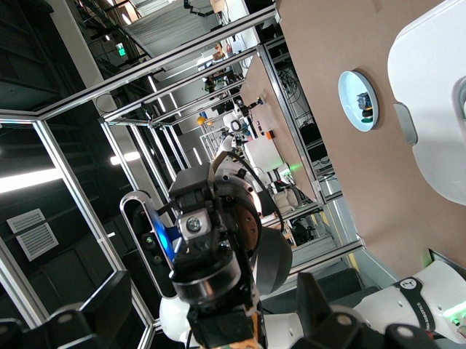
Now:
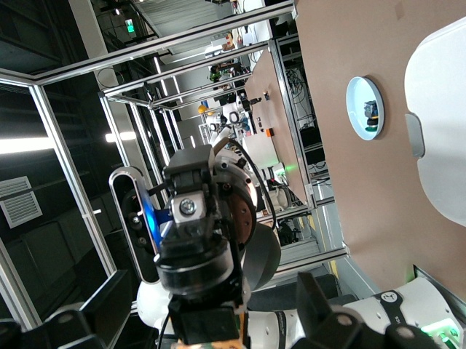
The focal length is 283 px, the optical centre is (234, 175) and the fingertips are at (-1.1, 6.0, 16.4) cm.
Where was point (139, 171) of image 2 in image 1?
[146, 194]
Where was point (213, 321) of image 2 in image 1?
[228, 324]
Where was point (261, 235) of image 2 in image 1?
[270, 240]
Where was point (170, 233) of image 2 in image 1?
[181, 249]
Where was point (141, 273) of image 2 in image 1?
[160, 289]
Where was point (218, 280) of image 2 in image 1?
[228, 287]
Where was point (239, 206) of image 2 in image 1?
[244, 215]
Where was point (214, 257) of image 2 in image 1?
[222, 267]
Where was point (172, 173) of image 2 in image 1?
[176, 195]
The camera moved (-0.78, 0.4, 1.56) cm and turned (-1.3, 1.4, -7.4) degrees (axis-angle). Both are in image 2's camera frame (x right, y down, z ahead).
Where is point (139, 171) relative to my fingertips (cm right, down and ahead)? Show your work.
In image 1: (146, 194)
Lens distortion: small
With the camera's turn undone = (146, 194) rotated by (1.3, -1.4, 7.4) degrees = (137, 176)
Shift in y = 176 − 171 = 5 px, too small to triangulate
Depth ≈ 27.9 cm
Right of the camera = (x − centre x) × depth / focal length = (139 − 234) × 27.9 / 283 = -9.4 cm
Down from the camera = (y − centre y) × depth / focal length = (171 − 175) × 27.9 / 283 = -0.4 cm
Offset = (right, down, depth) − fingertips = (-9.4, -0.4, 27.9) − (-1.1, 6.0, 16.4) = (-8.3, -6.4, 11.5) cm
Between the fingers? no
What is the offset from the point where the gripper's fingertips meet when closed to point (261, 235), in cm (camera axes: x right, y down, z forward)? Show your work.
In image 1: (270, 240)
Lens distortion: small
With the camera's turn undone = (270, 240) rotated by (1.3, -1.4, 7.4) degrees = (255, 237)
Shift in x = 255 − 261 = -6 px, too small to triangulate
Depth ≈ 41.7 cm
Right of the camera = (x − centre x) × depth / focal length = (261 − 234) × 41.7 / 283 = 4.0 cm
Down from the camera = (y − centre y) × depth / focal length = (235 − 175) × 41.7 / 283 = 8.8 cm
Offset = (right, down, depth) − fingertips = (4.0, 8.8, 41.7) − (-1.1, 6.0, 16.4) = (5.1, 2.8, 25.3) cm
Between the fingers? no
